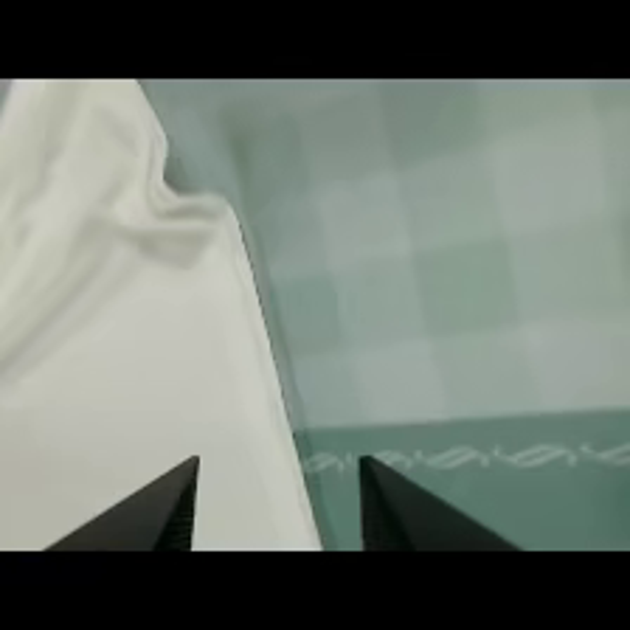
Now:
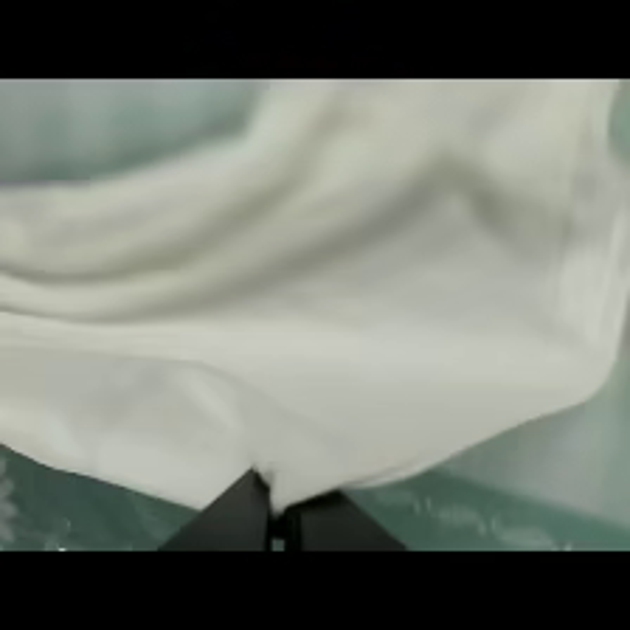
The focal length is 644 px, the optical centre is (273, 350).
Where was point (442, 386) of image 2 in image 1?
[183, 374]
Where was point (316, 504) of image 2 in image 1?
on the gripper
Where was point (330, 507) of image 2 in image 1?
on the gripper
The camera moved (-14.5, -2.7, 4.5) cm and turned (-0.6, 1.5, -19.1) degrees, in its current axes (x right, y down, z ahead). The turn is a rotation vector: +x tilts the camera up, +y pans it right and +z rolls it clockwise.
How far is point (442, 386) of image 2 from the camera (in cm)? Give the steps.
Match in image 1: (183, 374)
Lens distortion: small
Corrected for the turn = (183, 374) rotated by (0.6, -1.5, 19.1) degrees = (164, 334)
Shift in x = 164 − 442 = -278 px
Pixels from centre = 164 − 273 = -109 px
Depth = (focal length × move right − pixels from centre × move ahead) ÷ shift = (644 × (-14.5) − (-109) × 4.5) ÷ (-278) = (-9338 − (-490.5)) ÷ (-278) = -8847.5 ÷ (-278) = 31.8 cm
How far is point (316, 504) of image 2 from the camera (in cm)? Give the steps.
Match in image 1: it moves with the camera, so can't triangulate
Depth ≈ 15.5 cm
